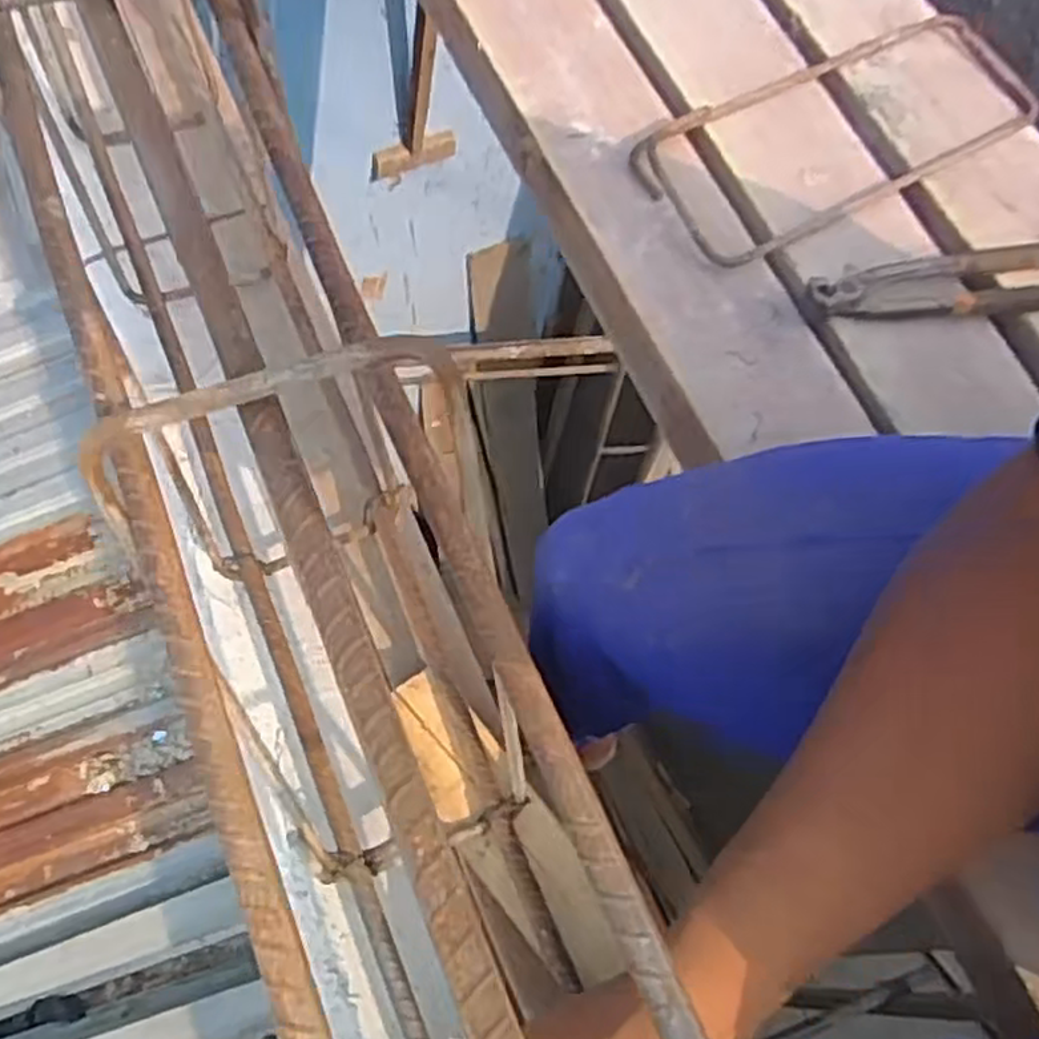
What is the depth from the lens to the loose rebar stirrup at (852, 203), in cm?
66.5
